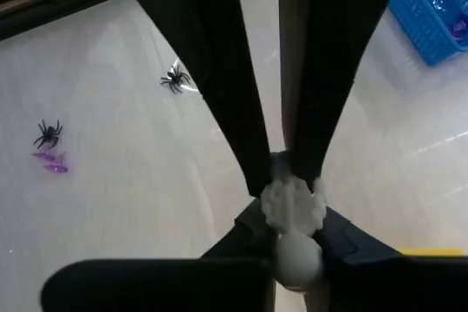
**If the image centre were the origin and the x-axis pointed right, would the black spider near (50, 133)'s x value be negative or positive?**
negative

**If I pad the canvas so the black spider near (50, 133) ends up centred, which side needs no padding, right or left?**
right

